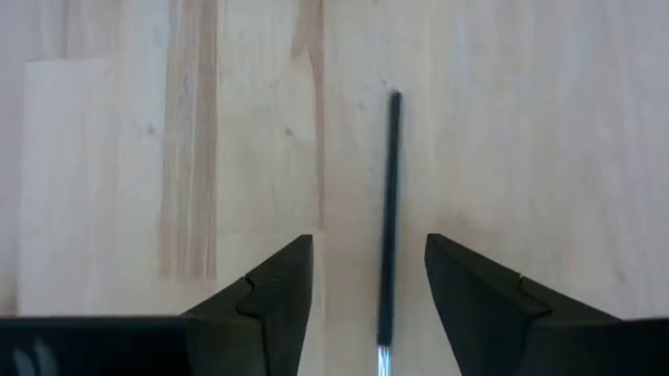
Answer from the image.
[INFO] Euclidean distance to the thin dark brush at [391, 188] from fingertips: 3.7 cm
